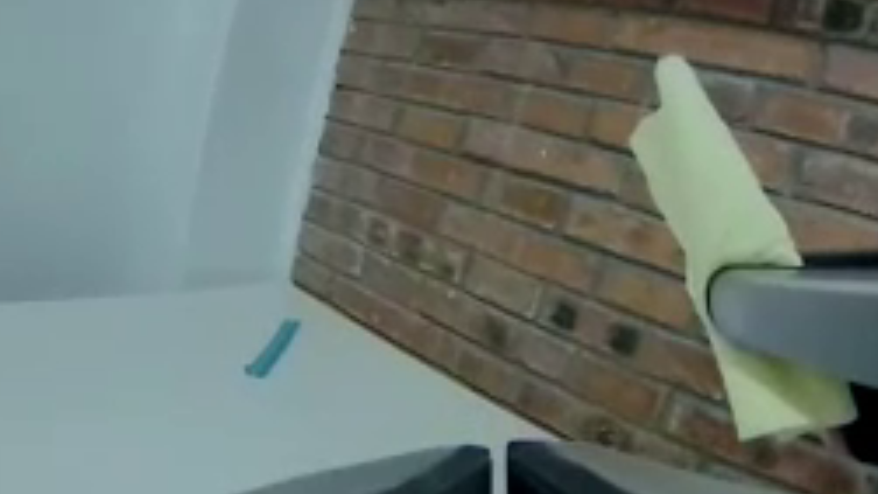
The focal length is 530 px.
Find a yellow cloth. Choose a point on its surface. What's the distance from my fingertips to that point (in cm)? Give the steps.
Where the fingertips would meet: at (535, 440), depth ≈ 11.0 cm
Yellow cloth: at (701, 180), depth ≈ 18.4 cm
Ahead = object depth - fingertip depth = 18.4 - 11.0 = 7.4 cm
Right of the fingertips ≈ 6.5 cm
Down from the fingertips ≈ -5.9 cm
Total distance = √(ahead² + right² + down²) = √(7.4² + 6.5² + (-5.9)²) = 11.5 cm
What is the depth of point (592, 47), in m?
0.64
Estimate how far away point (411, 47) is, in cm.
78.9
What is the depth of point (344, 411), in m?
0.55
